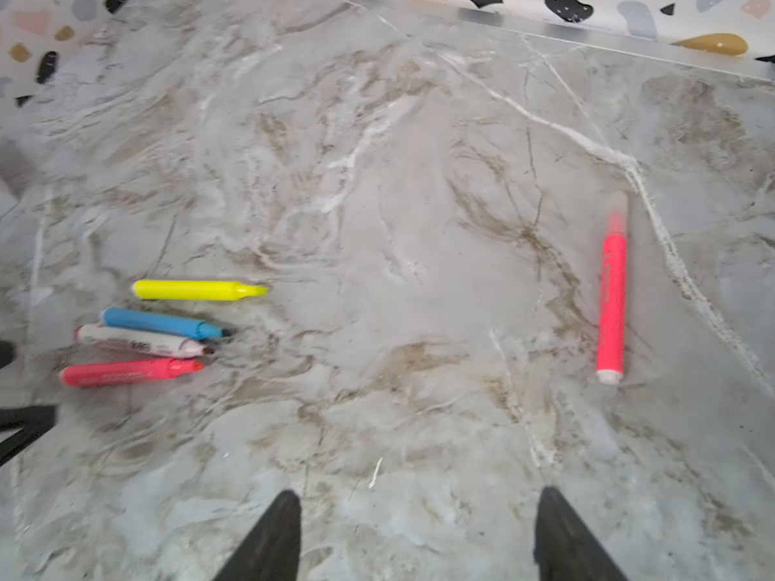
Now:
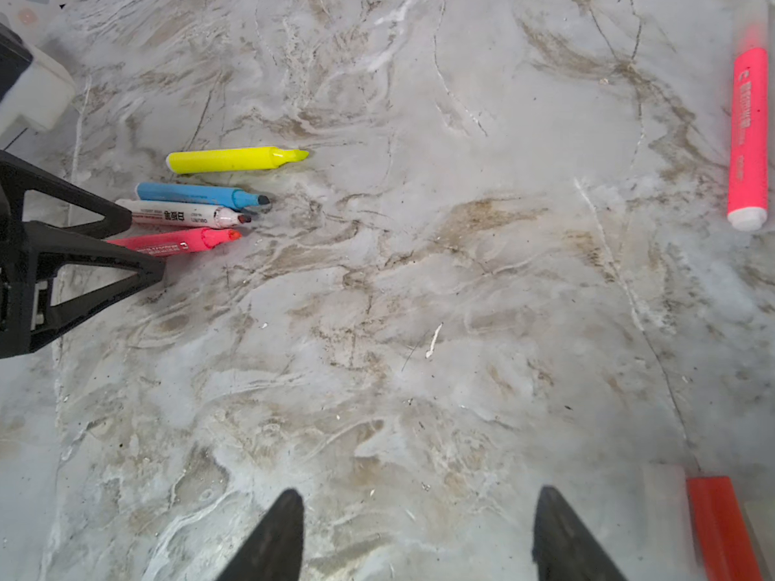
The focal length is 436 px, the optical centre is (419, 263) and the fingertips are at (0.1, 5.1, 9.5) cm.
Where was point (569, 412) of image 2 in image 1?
[482, 537]
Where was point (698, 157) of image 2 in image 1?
[580, 318]
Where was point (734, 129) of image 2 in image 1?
[604, 300]
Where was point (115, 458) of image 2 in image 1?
out of view
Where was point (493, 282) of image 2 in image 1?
[424, 420]
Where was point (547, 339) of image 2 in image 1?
[466, 472]
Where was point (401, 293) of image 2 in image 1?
[349, 427]
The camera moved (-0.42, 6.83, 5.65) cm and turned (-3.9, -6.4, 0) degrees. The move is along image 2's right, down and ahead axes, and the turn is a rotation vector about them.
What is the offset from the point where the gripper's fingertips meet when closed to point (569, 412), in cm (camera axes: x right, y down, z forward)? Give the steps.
In image 1: (482, 537)
Lens distortion: small, but non-square pixels can throw off triangulation
Estimated depth: about 20.5 cm
Right of the camera: about 7.1 cm
Down from the camera: about 6.5 cm
From the fingertips = (right, down, depth) - fingertips = (7.1, 6.5, 20.5) - (0.1, 5.1, 9.5) = (7.0, 1.4, 11.0) cm
Would closing now pinch that exact spot? no
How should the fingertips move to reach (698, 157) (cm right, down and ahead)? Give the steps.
In image 1: (580, 318)
Lens distortion: small, but non-square pixels can throw off triangulation
Estimated depth: about 23.4 cm
Right of the camera: about 15.0 cm
Down from the camera: about -5.3 cm
From the fingertips = (right, down, depth) - fingertips = (15.0, -5.3, 23.4) - (0.1, 5.1, 9.5) = (14.9, -10.4, 13.9) cm
Would closing now pinch that exact spot? no
